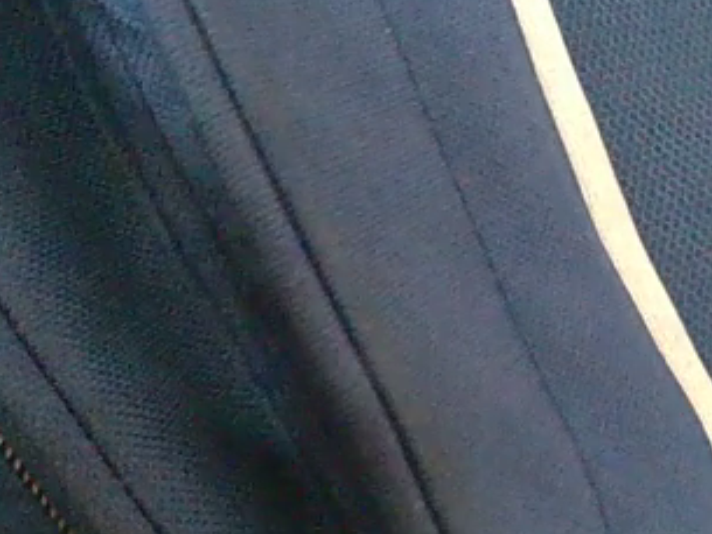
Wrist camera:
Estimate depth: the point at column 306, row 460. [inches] 4.1 inches
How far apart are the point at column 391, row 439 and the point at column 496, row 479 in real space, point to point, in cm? 1.8 centimeters
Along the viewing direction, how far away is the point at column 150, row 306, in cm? 10.1 centimeters
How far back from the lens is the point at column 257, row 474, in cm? 10.4 centimeters
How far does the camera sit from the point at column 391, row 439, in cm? 10.3 centimeters
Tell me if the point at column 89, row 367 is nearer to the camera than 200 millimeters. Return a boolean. true
